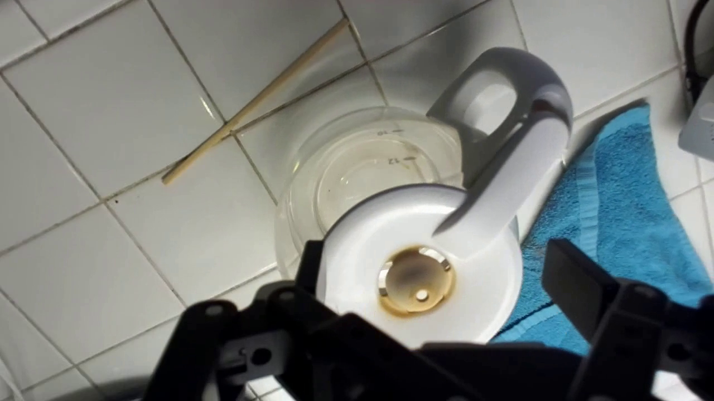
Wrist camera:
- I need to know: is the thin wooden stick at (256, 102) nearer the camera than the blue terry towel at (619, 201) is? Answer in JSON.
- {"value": true}
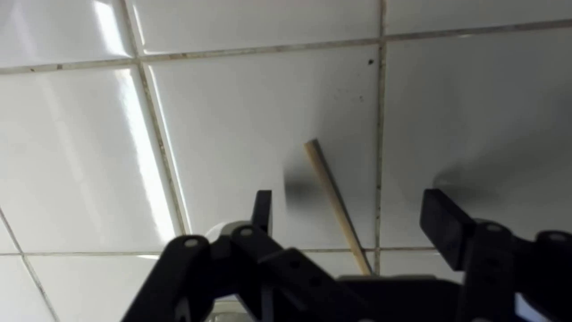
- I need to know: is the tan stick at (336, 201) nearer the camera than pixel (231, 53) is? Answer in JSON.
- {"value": false}
